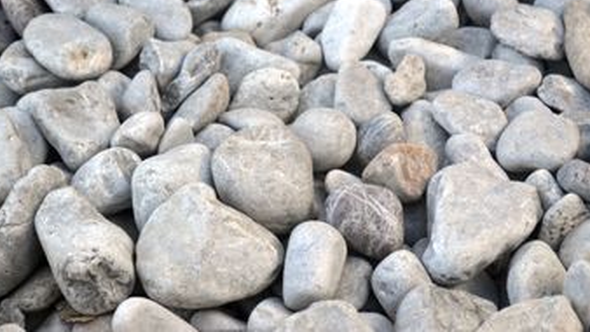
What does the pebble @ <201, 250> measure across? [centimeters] 7.0 centimeters
